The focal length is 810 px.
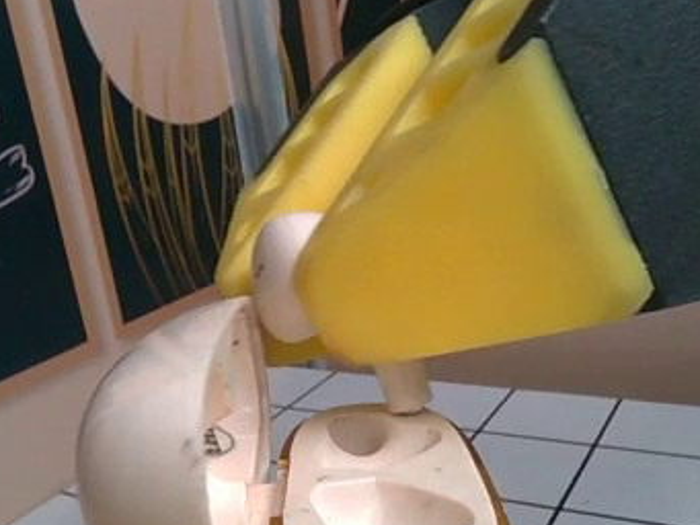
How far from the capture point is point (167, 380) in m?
0.07

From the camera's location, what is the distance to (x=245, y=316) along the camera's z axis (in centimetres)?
9.6

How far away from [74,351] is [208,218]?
0.700ft

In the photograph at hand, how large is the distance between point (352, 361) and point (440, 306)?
0.01 meters

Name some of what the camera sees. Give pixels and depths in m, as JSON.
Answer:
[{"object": "pale earbud", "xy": [278, 259], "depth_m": 0.102}]

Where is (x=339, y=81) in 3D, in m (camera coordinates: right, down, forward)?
(-0.002, -0.032, 0.147)

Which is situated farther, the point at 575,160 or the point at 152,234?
the point at 152,234

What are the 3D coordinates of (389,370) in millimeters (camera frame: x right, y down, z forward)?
(5, 13, 97)

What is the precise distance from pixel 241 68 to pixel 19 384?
1.331 feet

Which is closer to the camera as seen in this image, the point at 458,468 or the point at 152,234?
the point at 458,468

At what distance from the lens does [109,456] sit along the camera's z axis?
0.07 m

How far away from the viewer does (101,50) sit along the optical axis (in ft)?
2.38

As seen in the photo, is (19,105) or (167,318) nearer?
(19,105)

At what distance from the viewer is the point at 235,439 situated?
0.08 m

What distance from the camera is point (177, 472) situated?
2.43 inches

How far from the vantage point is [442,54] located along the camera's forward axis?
0.11m

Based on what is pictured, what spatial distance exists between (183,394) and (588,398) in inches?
27.69

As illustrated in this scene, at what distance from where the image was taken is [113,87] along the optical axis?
739 millimetres
